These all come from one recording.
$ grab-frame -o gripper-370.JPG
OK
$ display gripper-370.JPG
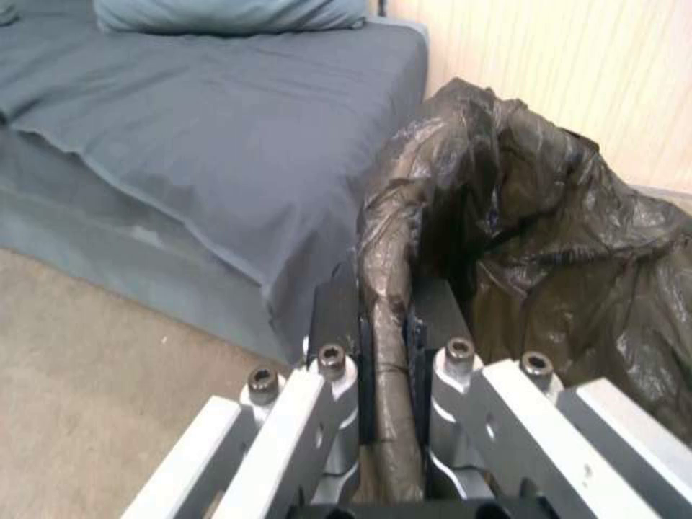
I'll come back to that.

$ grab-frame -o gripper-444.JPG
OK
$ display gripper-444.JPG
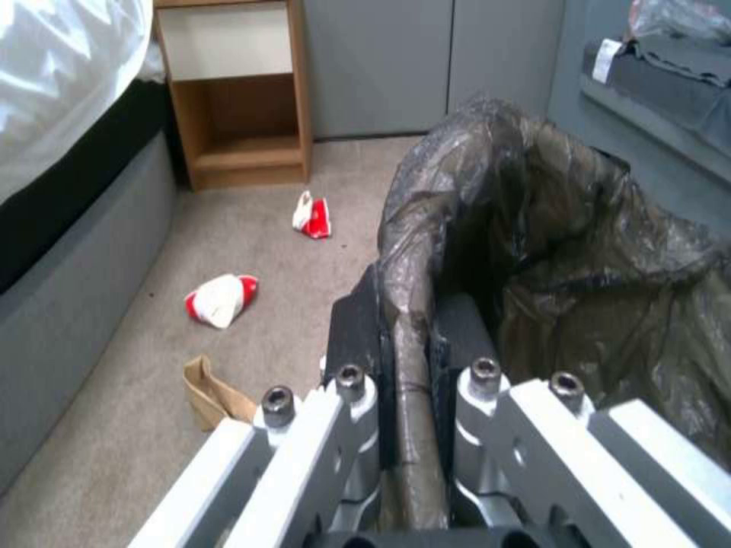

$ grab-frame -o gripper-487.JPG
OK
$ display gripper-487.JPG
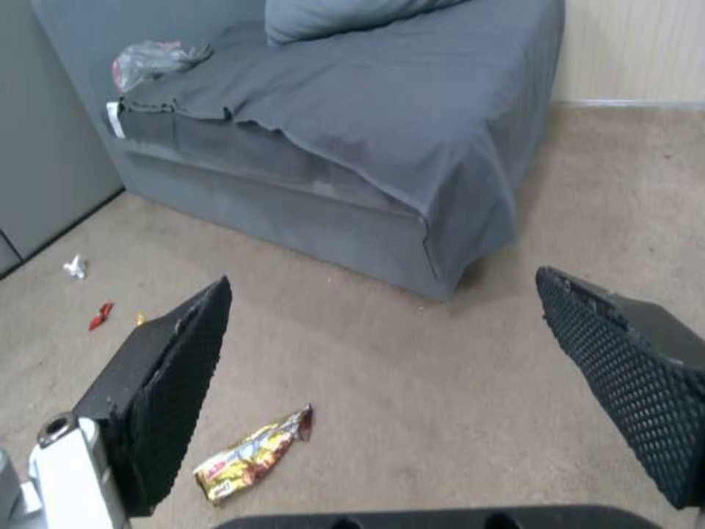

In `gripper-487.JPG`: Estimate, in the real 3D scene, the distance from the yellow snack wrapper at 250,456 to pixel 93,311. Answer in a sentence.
They're about 713 millimetres apart.
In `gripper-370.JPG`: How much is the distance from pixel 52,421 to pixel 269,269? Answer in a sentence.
It comes to 464 millimetres.
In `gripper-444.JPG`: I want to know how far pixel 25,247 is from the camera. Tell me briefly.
650 millimetres.
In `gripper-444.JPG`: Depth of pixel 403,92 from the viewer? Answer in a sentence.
It's about 1464 millimetres away.
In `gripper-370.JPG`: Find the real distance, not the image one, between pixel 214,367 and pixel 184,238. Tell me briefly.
231 millimetres
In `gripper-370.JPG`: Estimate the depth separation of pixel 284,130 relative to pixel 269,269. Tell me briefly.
About 109 millimetres.
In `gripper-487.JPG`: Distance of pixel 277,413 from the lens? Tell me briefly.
Looks like 676 millimetres.
